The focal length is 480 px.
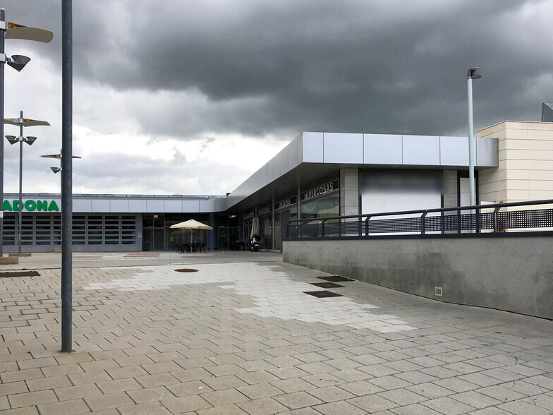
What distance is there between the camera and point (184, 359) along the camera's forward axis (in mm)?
5697

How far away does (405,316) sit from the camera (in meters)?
8.64

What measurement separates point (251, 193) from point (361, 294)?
61.7 feet

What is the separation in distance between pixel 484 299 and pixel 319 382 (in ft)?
18.6

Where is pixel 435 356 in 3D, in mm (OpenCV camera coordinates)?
(1973, 1842, 5970)

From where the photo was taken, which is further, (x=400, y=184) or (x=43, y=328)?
(x=400, y=184)

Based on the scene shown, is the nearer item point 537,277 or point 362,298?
point 537,277

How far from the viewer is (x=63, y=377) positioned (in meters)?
4.94

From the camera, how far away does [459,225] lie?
10.2 m

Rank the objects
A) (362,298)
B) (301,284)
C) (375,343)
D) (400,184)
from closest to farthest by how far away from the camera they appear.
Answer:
(375,343) < (362,298) < (301,284) < (400,184)

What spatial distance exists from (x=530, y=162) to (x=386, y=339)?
1572 cm

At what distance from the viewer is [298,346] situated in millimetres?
6390

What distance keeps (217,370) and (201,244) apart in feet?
106

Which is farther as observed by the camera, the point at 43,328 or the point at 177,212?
the point at 177,212

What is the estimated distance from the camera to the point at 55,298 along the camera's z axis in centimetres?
961

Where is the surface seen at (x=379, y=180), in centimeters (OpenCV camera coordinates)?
(423, -112, 1984)

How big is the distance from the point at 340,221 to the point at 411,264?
4.22m

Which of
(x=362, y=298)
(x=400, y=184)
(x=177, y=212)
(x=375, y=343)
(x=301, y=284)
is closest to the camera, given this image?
(x=375, y=343)

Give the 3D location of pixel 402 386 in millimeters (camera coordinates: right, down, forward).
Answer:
(1261, 1791, 4822)

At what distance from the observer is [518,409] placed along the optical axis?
4223 mm

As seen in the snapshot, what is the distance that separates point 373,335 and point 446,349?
111 cm

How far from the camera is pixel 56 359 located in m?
5.57

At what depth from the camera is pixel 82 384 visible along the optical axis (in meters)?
4.74
